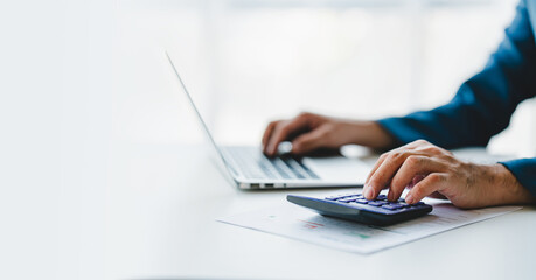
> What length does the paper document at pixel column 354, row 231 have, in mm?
309 millimetres
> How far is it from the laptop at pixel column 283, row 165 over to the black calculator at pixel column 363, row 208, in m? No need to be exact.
0.37 metres
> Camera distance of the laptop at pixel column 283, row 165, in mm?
1210 millimetres
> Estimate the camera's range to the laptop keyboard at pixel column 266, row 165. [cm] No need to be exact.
120 centimetres
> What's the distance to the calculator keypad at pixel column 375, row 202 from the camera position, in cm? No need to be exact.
90 centimetres
